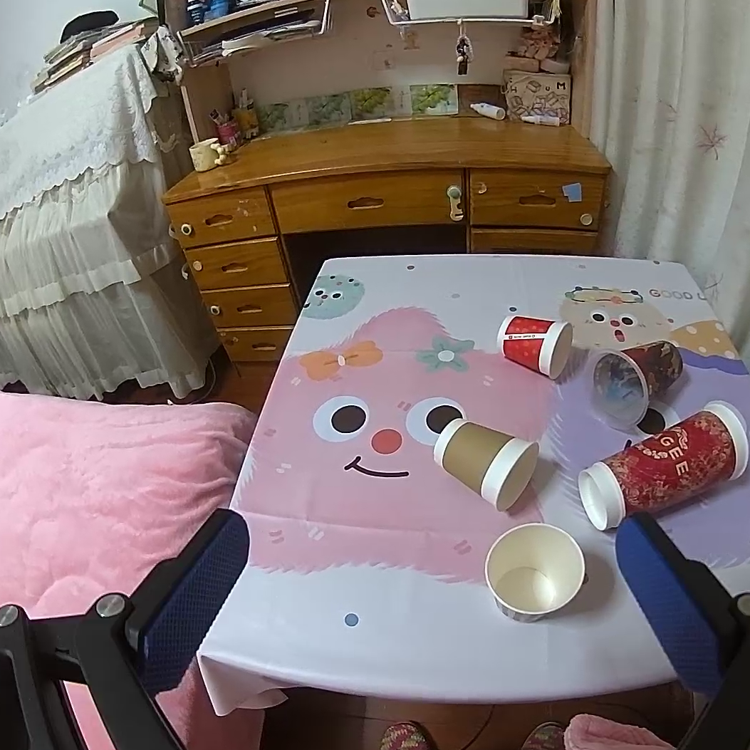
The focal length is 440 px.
If the aim is to nudge the dark glossy cup at (638, 375) so it ends up nearer the tan paper cup at (488, 461), should the gripper contact the dark glossy cup at (638, 375) on its right or left side from the camera's perspective?

Right.

Suppose the picture is drawn on a screen starting at its top row. Which shows up first, the small red cup at (535, 344) or the tan paper cup at (488, 461)?

The small red cup.

Swinging the camera right or left would put the small paper cup at (535, 581) closer to the centre of view. Which is it?

Right.

If a cloth is pulled across the picture starting from the right edge, which gets covered first: the dark glossy cup at (638, 375) or the tan paper cup at (488, 461)?

The dark glossy cup.

